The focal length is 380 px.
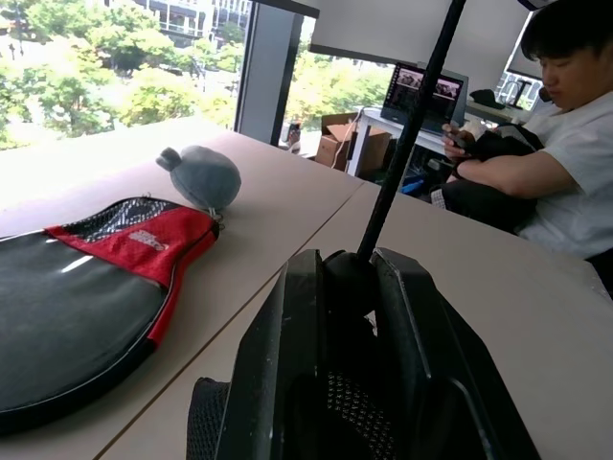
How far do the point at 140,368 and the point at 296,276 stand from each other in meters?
0.216

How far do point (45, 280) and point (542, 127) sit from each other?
1.042 metres

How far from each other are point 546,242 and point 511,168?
7.57 inches

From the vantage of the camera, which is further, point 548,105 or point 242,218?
point 548,105

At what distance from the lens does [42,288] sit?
0.875 feet

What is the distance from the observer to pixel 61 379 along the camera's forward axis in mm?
217

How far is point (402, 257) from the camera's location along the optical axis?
91 mm

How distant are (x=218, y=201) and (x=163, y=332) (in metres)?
0.191

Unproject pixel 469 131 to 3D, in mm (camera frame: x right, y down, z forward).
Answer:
(427, -263, 985)

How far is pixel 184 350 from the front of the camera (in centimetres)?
27.1

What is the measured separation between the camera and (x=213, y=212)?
1.417ft

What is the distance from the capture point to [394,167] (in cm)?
9.7

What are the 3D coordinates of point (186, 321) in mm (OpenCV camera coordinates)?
(-93, 69, 294)

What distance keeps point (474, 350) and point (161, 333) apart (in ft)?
0.821

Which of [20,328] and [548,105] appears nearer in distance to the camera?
[20,328]

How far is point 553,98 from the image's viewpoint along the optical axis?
88.6cm

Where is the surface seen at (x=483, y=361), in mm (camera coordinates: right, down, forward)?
(30, 22, 64)

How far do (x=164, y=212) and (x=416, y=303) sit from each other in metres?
0.351

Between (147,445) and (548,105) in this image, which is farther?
(548,105)

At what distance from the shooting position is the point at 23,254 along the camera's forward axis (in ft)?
0.956

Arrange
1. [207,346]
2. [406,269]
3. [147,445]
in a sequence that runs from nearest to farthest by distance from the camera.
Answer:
[406,269] → [147,445] → [207,346]

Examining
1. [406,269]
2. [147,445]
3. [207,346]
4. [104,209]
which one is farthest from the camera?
[104,209]

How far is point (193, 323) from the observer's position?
293 millimetres
